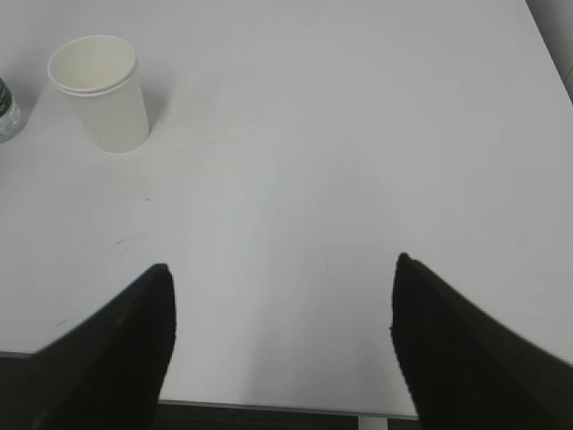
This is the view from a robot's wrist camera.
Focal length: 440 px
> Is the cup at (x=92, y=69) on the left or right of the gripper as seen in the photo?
Left.
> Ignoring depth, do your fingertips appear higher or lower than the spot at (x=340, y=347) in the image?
Higher.
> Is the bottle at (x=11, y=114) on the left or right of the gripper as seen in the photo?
Left.
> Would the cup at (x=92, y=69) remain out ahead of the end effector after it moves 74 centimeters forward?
No.
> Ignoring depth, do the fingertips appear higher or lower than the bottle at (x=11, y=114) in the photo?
Lower.
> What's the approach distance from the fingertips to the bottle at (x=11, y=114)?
32.7 centimeters.
